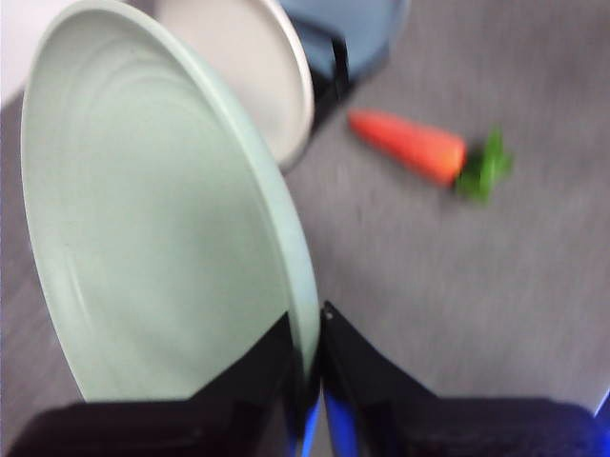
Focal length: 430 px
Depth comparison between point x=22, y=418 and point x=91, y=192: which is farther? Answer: point x=22, y=418
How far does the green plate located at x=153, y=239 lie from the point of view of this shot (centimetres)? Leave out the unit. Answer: 18.6
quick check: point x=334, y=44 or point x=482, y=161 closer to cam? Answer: point x=482, y=161
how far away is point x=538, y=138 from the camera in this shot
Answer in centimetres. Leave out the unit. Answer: 43.7
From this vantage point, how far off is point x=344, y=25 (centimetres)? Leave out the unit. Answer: 47.5
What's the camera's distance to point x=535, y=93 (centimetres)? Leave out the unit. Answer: 45.7
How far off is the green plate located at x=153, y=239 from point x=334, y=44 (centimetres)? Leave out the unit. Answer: 36.3
